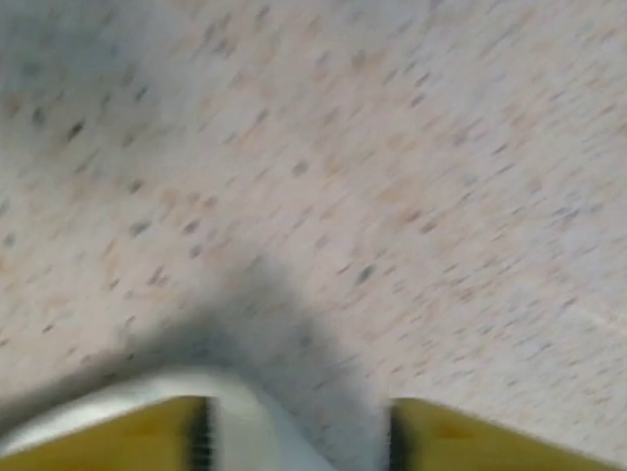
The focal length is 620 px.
(1) I'd like the distance from the camera to the spot at column 136, row 65.
Solution: 106 mm
(2) Which is farther away in this picture, the spot at column 566, row 232 or the spot at column 542, row 18?
Solution: the spot at column 566, row 232
(3) Need depth of the spot at column 113, row 35 from the camera.
Solution: 102 mm
